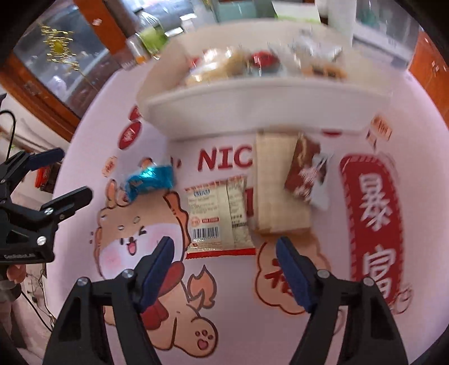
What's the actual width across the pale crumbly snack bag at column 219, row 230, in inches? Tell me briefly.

Around 2.2 inches, I'd say.

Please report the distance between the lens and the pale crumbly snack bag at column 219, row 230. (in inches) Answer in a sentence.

It's roughly 6.4 inches from the lens.

